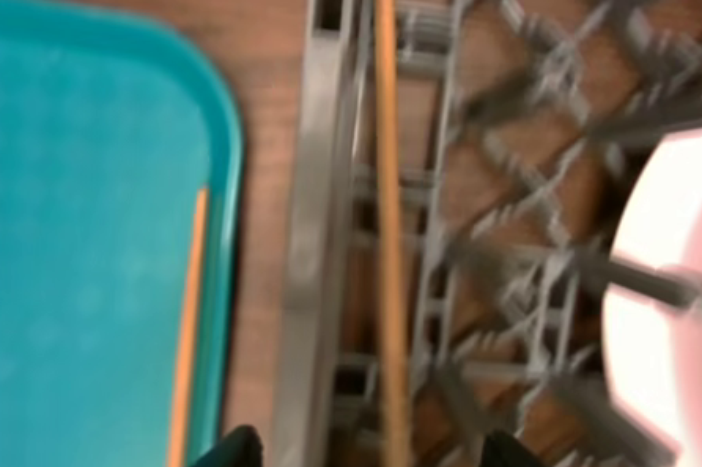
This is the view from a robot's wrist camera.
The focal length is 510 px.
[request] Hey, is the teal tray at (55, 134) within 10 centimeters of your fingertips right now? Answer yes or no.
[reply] no
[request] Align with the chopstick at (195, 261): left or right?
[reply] left
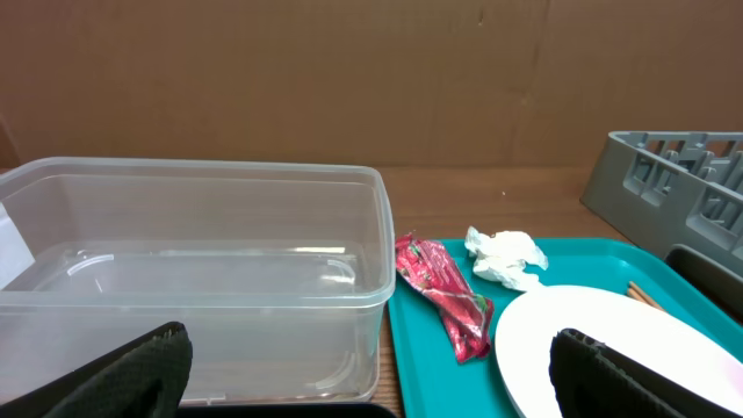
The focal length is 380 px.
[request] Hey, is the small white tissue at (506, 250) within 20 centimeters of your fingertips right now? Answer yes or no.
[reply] no
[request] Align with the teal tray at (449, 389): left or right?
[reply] right
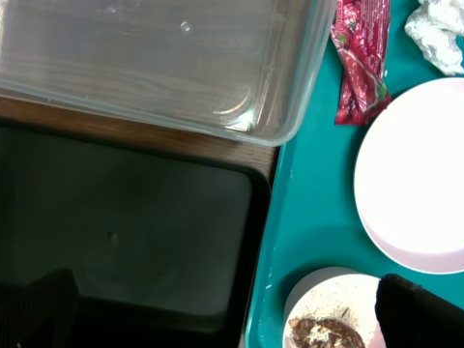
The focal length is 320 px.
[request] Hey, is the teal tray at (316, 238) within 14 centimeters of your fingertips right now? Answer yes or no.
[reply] no
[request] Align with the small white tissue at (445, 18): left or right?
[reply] right
